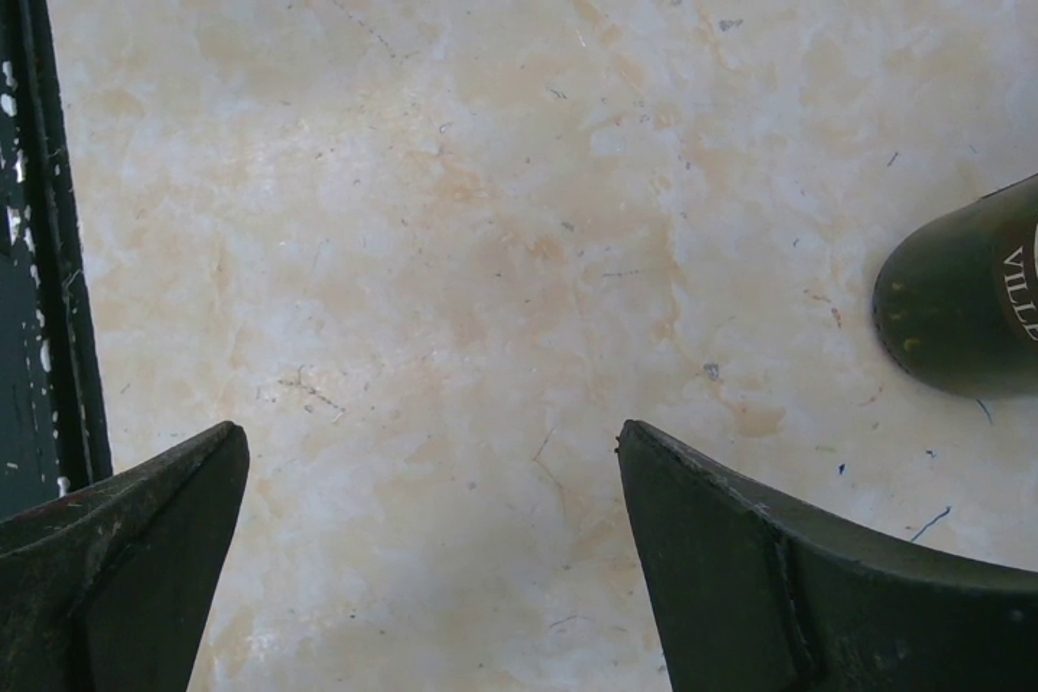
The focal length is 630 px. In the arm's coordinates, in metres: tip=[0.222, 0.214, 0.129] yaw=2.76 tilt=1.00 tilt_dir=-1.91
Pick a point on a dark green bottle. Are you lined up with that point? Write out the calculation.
Dark green bottle: pixel (968, 281)
Where the gripper would land if it went straight down: (452, 434)
Error right in the image ≈ 0.167 m
Error up in the image ≈ 0.050 m
Image right, in the arm's axes = (cos(yaw), sin(yaw)) = (cos(2.76), sin(2.76)) = (-0.928, 0.372)
Image up, in the arm's axes = (-sin(yaw), cos(yaw)) = (-0.372, -0.928)
Move = error right × image right + error up × image up = 0.167 × (-0.928, 0.372) + 0.050 × (-0.372, -0.928) = (-0.174, 0.016) m
Goal = tip + move = (0.222, 0.214) + (-0.174, 0.016) = (0.048, 0.230) m
Distance to move = √((-0.174)² + 0.016²) = 0.175 m
Lined up (within 0.02 m)? 0.175 ≥ 0.02, so no
